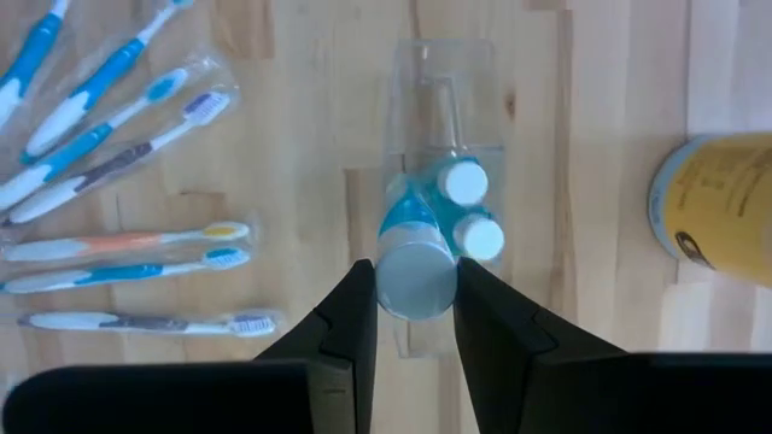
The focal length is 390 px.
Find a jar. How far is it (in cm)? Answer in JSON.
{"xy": [714, 223], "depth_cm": 26.3}
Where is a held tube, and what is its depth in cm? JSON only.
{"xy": [415, 275], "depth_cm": 10.2}
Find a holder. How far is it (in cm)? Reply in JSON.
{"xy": [444, 133], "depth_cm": 29.8}
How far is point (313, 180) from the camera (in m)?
0.296
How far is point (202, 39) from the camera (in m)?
0.268
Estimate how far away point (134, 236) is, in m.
0.289
